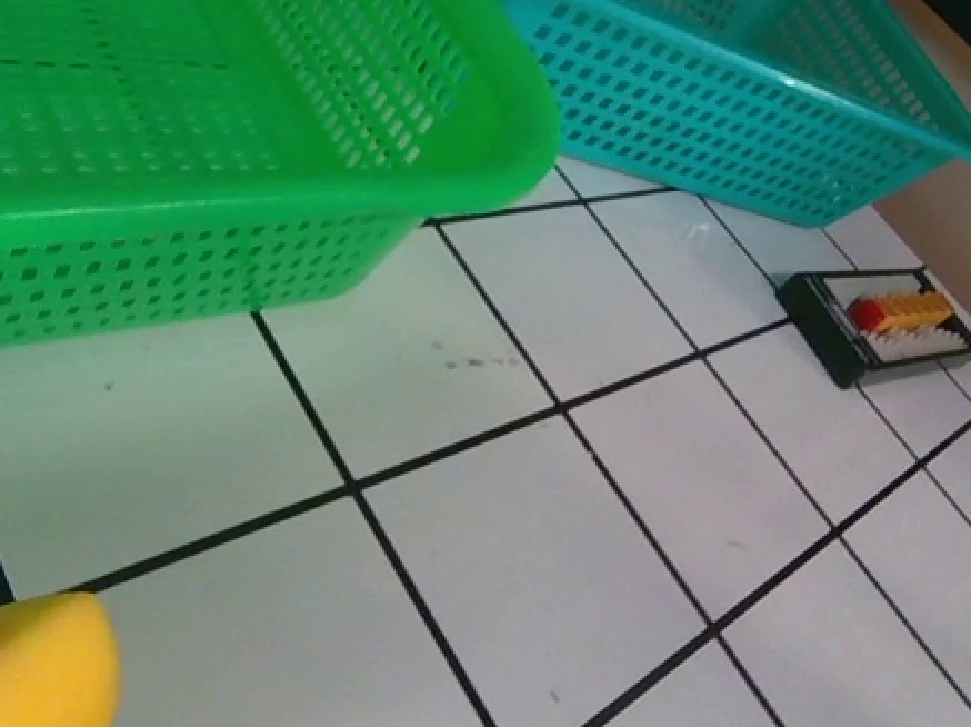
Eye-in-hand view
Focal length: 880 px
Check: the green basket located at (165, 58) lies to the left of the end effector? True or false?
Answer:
true
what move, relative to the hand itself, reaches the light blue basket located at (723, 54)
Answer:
3.2 inches right, 0.2 inches up, 13.1 inches forward
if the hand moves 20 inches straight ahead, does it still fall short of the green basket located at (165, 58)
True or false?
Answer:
false
